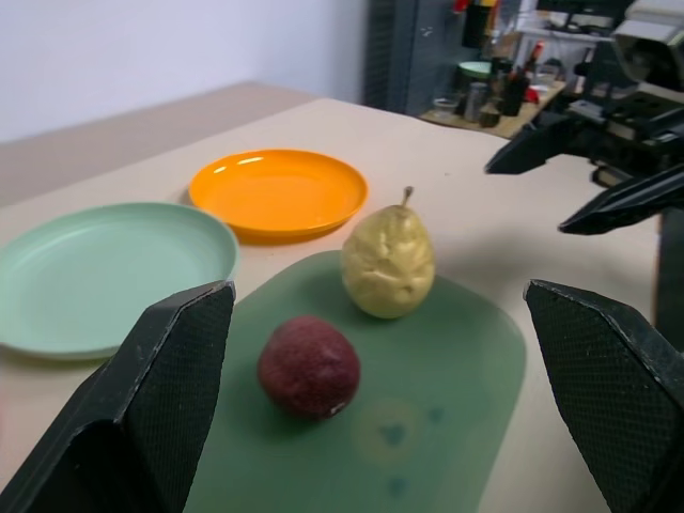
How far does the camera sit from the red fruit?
About 9 inches.
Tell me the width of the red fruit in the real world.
About 2 inches.
